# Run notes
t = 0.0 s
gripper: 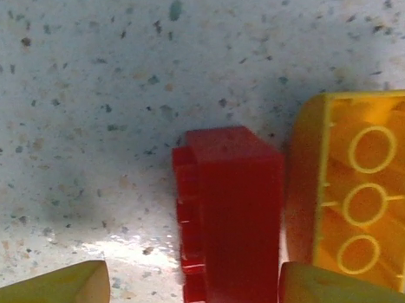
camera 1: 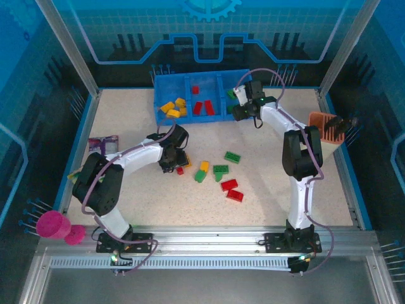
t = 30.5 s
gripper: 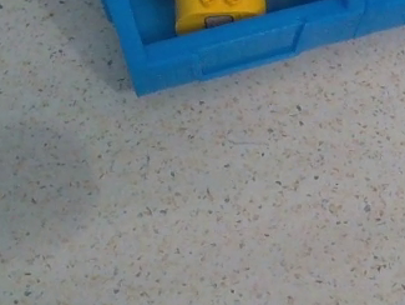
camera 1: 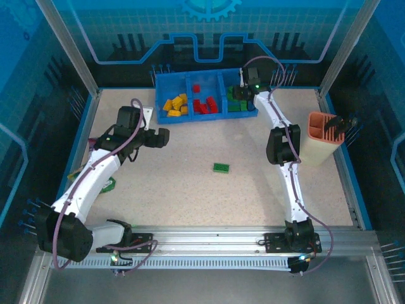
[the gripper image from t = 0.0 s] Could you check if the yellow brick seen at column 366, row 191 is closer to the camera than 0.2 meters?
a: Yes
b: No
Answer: a
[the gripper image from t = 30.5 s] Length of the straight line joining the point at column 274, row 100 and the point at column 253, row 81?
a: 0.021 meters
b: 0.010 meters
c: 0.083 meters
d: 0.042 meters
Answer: a
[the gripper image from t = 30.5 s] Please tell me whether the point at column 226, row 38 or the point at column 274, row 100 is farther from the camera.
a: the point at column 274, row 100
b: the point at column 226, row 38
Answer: a
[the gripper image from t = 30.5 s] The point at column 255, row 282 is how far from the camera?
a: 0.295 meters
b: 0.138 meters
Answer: a
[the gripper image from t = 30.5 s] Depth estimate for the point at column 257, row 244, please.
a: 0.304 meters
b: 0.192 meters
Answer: a
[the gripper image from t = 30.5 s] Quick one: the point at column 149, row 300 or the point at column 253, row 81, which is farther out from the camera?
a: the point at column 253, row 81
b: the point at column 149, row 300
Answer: a
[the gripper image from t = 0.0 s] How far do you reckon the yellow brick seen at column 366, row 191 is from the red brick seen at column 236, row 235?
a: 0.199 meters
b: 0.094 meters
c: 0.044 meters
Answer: c
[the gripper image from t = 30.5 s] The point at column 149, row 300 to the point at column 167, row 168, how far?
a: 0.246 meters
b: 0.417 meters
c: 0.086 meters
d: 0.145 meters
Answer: c
